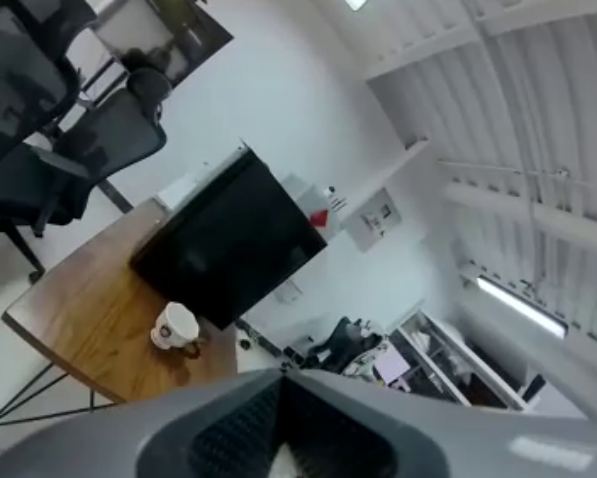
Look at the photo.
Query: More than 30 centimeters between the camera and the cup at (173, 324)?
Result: yes
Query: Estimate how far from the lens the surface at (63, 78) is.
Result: about 43 centimeters
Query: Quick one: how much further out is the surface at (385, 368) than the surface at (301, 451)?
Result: about 262 centimeters
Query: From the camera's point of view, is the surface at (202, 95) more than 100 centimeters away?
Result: yes
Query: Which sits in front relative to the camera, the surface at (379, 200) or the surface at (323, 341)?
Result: the surface at (379, 200)
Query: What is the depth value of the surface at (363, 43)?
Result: about 209 centimeters
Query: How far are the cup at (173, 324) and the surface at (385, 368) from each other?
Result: about 286 centimeters
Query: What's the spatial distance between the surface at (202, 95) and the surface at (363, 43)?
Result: about 159 centimeters
